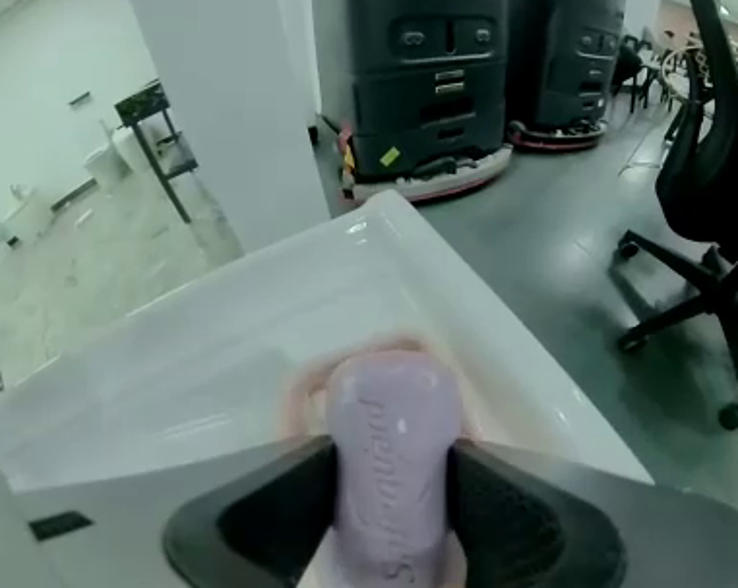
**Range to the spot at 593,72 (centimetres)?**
92.9 centimetres.

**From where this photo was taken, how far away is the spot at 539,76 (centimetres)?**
98.1 centimetres.

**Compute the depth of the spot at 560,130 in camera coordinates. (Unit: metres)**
1.116 metres.

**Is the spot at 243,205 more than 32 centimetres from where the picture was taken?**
Yes.

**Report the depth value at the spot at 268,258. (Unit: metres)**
0.203 metres.

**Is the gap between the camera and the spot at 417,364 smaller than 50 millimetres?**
No.

